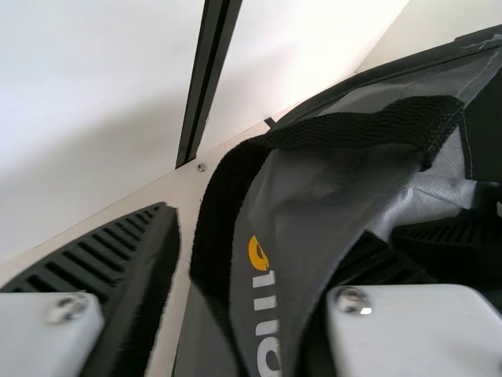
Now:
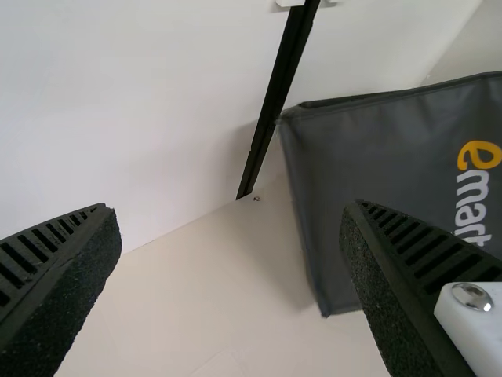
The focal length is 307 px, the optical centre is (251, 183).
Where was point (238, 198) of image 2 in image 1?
[178, 166]
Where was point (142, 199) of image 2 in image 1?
[21, 191]
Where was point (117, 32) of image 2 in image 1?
out of view
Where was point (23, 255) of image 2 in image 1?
on the gripper
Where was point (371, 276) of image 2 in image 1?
on the gripper
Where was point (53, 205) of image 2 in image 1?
out of view
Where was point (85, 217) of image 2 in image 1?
on the gripper
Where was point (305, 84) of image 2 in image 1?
[261, 14]
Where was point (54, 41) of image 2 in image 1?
out of view
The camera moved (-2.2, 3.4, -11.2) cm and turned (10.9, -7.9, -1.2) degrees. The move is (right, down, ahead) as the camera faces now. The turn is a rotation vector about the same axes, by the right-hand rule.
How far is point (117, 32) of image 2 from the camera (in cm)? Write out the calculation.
Match in image 1: out of view, so can't triangulate
Depth by eye ≈ 22.4 cm
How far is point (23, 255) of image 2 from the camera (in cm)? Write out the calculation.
Match in image 1: it moves with the camera, so can't triangulate
Depth by eye ≈ 8.1 cm
